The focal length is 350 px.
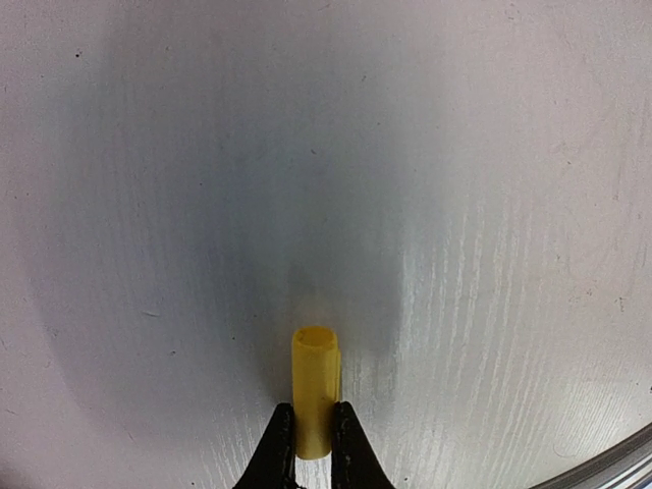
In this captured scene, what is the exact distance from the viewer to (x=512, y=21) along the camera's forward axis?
0.237 ft

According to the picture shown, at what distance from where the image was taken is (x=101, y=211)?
0.260 ft

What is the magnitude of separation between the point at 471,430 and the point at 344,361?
0.211ft

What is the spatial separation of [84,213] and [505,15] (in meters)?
0.127

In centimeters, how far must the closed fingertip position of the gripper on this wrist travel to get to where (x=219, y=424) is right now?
3.4

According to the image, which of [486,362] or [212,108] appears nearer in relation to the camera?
[212,108]

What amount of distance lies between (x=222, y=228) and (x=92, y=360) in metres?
0.065

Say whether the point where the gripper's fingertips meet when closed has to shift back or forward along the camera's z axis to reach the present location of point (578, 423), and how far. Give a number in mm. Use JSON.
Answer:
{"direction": "forward", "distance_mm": 24}

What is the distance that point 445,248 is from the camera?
8.8 centimetres

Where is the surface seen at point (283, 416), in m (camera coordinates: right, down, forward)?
(-0.009, 0.046, 0.082)

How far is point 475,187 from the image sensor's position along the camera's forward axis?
0.084 m

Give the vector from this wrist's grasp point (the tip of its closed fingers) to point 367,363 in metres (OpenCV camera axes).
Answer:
(0.014, -0.015, 0.002)

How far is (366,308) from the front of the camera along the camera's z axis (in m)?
0.091

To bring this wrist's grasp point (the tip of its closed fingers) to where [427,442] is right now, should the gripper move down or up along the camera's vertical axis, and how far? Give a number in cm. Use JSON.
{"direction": "down", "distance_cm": 2.4}

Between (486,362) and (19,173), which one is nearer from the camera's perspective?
(19,173)

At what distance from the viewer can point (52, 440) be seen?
0.101m

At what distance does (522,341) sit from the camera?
3.91 inches

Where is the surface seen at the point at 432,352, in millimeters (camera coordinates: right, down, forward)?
(35, 35, 97)

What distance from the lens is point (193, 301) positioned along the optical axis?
0.286ft

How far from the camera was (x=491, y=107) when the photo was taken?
0.258 feet

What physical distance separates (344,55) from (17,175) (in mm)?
97

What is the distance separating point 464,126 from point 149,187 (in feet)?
0.264

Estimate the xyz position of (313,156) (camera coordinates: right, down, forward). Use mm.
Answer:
(-1, -19, 80)

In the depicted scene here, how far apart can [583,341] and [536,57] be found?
0.104 meters
